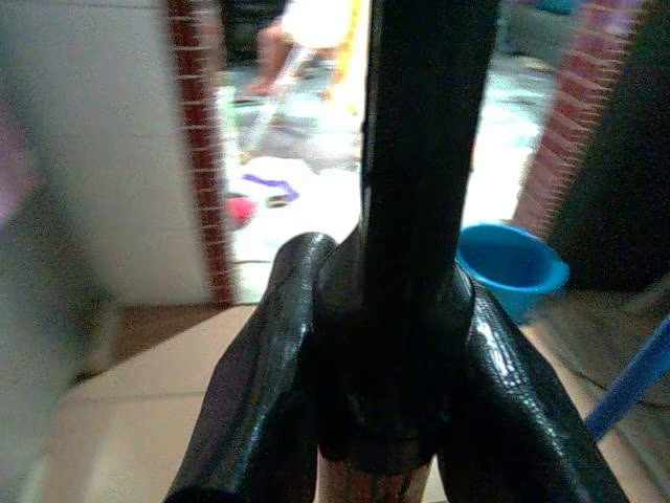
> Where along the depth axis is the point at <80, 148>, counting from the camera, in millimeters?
It's 873 mm away.
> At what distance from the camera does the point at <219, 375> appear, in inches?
I'd say 2.4 in.
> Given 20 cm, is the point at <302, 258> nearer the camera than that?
yes
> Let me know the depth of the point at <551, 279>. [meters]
Approximately 0.998 m.
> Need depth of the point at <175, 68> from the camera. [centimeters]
I'd say 79.7 cm.
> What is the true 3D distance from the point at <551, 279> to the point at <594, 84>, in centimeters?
46.2 cm
